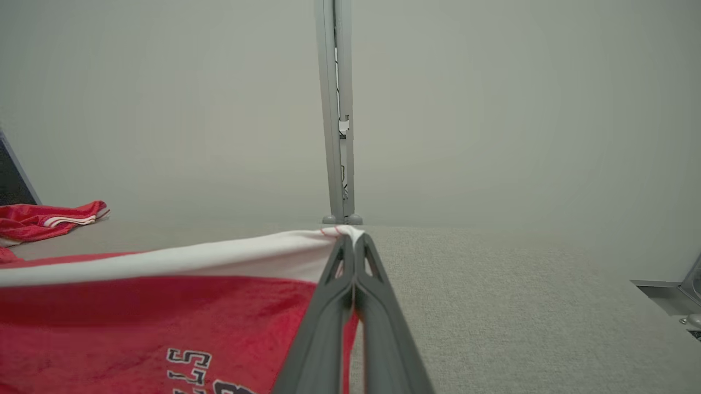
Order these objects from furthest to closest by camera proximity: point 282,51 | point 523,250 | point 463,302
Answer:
point 282,51, point 523,250, point 463,302

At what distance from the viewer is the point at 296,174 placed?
69.3 cm

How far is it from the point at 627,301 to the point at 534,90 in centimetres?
42.7

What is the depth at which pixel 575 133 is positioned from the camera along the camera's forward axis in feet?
1.84

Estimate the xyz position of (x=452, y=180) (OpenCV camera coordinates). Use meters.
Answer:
(0.245, -0.037, 0.650)

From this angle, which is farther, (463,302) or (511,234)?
(511,234)

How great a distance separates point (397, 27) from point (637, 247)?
78.3cm

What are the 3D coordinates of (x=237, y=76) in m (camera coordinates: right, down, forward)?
(-0.252, -0.269, 0.607)

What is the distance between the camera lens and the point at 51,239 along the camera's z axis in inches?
16.43

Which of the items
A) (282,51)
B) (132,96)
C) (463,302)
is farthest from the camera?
(132,96)

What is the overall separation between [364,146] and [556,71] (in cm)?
41.2

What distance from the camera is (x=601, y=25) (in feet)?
1.56

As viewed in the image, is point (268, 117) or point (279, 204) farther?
point (279, 204)

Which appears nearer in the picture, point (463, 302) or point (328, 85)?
point (463, 302)

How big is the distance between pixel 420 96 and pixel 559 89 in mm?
272

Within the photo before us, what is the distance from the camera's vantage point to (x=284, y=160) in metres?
0.68

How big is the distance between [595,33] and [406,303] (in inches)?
24.12

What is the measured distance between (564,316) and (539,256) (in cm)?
11.4

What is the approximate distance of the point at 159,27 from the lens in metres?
0.58

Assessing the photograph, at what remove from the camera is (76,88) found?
65.7 centimetres

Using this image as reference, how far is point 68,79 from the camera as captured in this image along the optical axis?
650mm

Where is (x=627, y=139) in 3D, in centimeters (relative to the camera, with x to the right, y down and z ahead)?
(58.4, -11.9, 54.8)

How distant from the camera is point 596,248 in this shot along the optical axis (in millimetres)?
665
